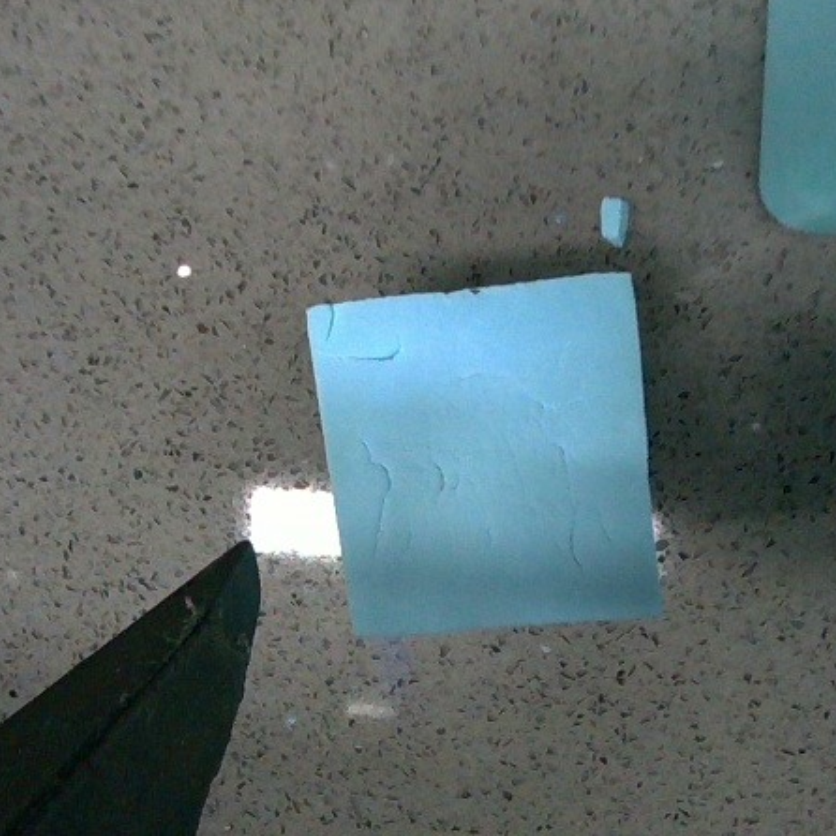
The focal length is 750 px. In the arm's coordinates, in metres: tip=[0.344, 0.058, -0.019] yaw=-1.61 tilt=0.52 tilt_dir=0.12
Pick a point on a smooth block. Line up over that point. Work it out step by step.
Smooth block: pixel (484, 409)
Spot straight below the gripper: (551, 524)
Error right in the picture ≈ -0.012 m
Error up in the picture ≈ 0.020 m
Picture right, in the arm's axes = (cos(yaw), sin(yaw)) = (cos(-1.61), sin(-1.61)) = (-0.039, -0.999)
Picture up, in the arm's axes = (-sin(yaw), cos(yaw)) = (0.999, -0.039)
Move = error right × picture right + error up × picture up = -0.012 × (-0.039, -0.999) + 0.020 × (0.999, -0.039) = (0.020, 0.011) m
Target = tip + move = (0.344, 0.058) + (0.020, 0.011) = (0.364, 0.069) m
Distance to move = √(0.020² + 0.011²) = 0.023 m
Lined up before moving (within 0.02 m)? 0.023 ≥ 0.02, so no
